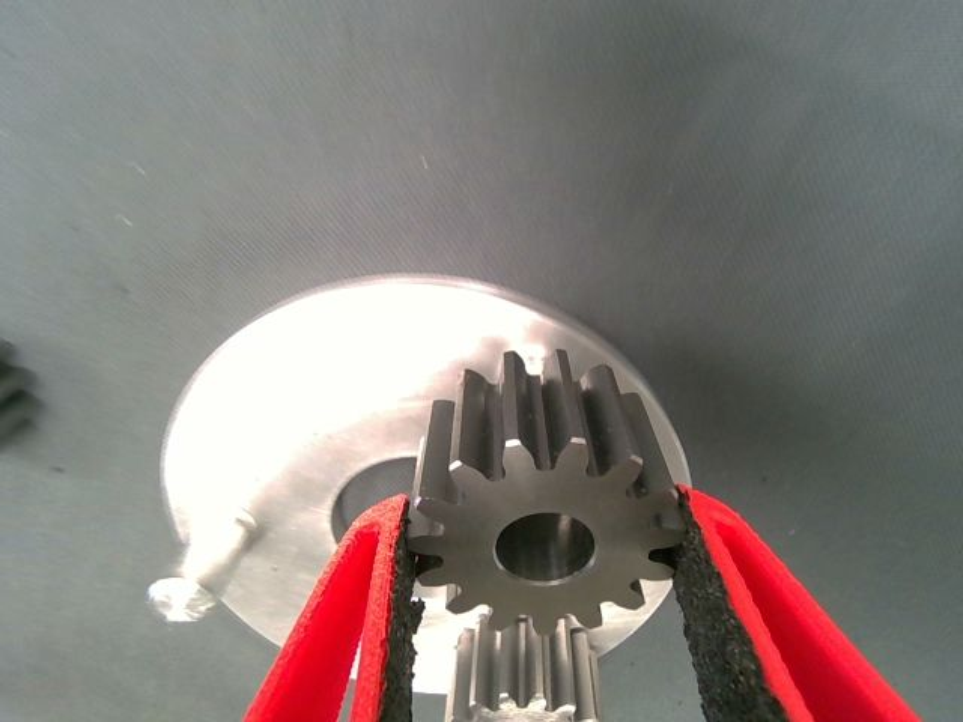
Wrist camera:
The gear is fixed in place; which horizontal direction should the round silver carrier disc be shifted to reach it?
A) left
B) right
B
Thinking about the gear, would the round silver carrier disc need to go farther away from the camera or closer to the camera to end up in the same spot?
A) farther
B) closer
B
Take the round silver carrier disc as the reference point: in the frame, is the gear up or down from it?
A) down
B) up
A
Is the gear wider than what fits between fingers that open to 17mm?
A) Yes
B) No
A
